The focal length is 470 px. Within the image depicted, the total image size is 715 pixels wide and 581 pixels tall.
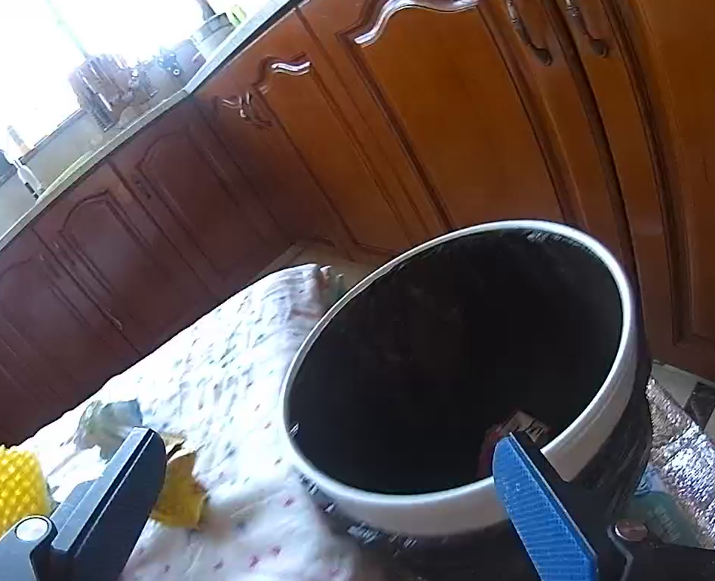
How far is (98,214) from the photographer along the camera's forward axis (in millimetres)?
1347

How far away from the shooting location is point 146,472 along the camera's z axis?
9.0 centimetres

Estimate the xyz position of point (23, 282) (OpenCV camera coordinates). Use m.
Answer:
(-1.109, -0.036, 1.255)

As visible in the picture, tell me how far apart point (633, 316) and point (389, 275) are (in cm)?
18.0

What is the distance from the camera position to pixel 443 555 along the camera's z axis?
17.9 centimetres

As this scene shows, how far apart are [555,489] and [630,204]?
0.525m

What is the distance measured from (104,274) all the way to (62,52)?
3.844ft

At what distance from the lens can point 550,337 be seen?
30.0 cm

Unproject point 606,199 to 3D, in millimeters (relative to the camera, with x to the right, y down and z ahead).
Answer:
(315, -116, 519)

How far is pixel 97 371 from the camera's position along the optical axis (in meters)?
1.449

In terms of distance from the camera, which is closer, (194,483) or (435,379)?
(194,483)

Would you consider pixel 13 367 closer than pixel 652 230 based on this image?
No

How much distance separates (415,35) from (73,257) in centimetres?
130.3

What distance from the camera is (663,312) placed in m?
0.553

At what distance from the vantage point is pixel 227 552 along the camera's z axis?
0.753ft

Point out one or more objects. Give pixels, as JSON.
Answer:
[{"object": "white rim band", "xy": [465, 514]}]

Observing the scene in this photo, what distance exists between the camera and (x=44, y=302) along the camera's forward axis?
4.292ft

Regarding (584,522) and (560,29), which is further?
(560,29)
